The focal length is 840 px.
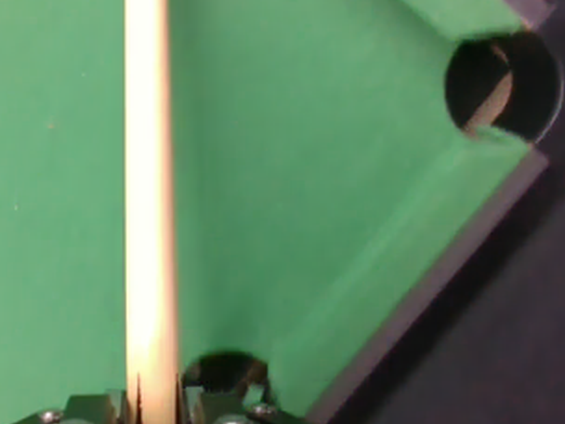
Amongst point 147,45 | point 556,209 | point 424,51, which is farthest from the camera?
point 556,209

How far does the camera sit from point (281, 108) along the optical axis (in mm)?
291

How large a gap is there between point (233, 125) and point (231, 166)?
14 millimetres

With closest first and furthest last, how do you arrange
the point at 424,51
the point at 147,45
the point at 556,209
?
the point at 147,45
the point at 424,51
the point at 556,209

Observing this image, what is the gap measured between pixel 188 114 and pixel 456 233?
10.0 centimetres

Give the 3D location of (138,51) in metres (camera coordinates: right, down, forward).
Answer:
(-0.034, -0.038, 0.195)

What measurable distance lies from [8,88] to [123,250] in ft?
0.225

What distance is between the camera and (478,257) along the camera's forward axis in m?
0.383

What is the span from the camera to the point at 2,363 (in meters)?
0.289

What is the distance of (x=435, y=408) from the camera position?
1.295 feet

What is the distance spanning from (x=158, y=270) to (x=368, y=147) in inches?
5.40

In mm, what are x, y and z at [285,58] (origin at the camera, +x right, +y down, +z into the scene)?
(1, -52, 288)

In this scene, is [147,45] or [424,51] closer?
[147,45]

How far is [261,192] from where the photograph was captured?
29.7 cm

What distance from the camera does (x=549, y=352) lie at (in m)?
0.401

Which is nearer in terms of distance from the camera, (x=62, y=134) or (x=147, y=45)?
(x=147, y=45)

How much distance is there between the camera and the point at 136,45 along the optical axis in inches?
7.68

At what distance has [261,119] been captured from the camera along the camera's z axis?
291 mm

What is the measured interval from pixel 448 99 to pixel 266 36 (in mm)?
71

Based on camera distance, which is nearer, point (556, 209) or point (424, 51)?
point (424, 51)

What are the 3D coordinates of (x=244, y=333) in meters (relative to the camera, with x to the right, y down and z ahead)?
(-0.014, 0.044, 0.307)

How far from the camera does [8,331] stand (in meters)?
0.287

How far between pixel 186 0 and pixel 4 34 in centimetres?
6.1
